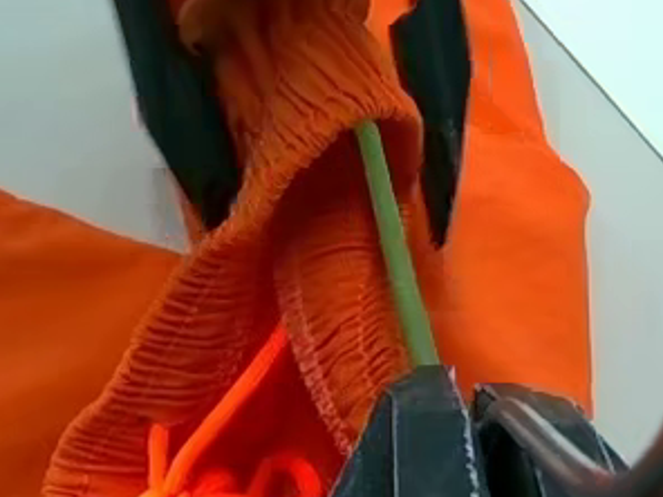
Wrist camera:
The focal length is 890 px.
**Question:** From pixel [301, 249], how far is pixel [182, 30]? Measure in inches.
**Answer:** 3.0 inches

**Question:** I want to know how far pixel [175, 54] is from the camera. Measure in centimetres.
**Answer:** 19.9 centimetres

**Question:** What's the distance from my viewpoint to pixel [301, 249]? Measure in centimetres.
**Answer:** 15.3 centimetres

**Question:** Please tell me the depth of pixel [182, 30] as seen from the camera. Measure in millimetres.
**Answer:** 206 millimetres

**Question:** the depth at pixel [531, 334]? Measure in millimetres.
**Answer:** 267 millimetres

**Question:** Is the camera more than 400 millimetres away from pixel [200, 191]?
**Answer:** no

